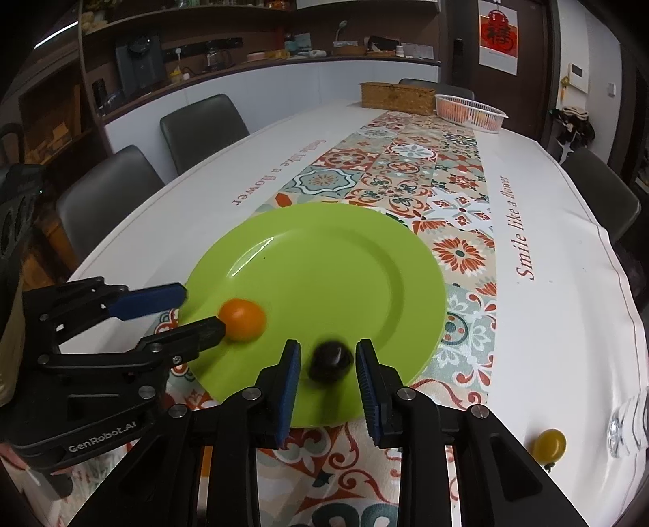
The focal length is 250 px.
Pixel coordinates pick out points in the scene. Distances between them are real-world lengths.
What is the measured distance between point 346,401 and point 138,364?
11.1 cm

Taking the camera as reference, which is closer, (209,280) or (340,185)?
(209,280)

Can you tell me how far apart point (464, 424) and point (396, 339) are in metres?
0.101

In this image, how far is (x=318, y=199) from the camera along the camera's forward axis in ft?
1.014

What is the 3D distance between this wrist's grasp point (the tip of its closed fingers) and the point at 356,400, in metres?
0.037

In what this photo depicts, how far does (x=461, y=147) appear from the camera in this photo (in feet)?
1.463

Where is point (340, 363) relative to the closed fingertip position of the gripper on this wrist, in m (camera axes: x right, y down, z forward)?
(0.006, 0.013, 0.012)

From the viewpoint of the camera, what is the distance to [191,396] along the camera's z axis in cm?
15.3

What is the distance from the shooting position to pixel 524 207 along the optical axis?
28.6 cm

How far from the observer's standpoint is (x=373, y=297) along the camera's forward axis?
195mm

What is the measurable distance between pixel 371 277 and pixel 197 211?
0.279m

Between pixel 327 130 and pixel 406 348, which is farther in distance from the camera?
pixel 327 130

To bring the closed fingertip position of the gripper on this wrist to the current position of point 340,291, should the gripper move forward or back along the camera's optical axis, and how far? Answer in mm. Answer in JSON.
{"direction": "forward", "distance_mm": 74}

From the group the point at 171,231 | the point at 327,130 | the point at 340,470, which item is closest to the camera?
the point at 340,470

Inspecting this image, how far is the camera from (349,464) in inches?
4.76

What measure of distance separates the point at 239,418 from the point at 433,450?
0.057 metres

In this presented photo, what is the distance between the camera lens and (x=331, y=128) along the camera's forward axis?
1.788 ft

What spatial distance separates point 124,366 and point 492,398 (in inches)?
8.48

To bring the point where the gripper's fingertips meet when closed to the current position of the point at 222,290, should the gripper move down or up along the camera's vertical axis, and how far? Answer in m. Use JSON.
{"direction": "up", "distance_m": 0.027}

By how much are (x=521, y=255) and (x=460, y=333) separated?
145 millimetres

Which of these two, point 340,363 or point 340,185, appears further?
point 340,185

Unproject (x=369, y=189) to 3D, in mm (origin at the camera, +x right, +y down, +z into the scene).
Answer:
(55, -122, 321)

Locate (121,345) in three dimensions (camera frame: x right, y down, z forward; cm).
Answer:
(-21.0, 6.8, 18.2)

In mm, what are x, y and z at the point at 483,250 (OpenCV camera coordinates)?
(166, -31, 230)

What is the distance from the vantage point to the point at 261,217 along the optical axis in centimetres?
25.5

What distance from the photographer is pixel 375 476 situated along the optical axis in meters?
0.114

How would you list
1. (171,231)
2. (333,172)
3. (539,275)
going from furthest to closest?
(333,172) > (171,231) > (539,275)
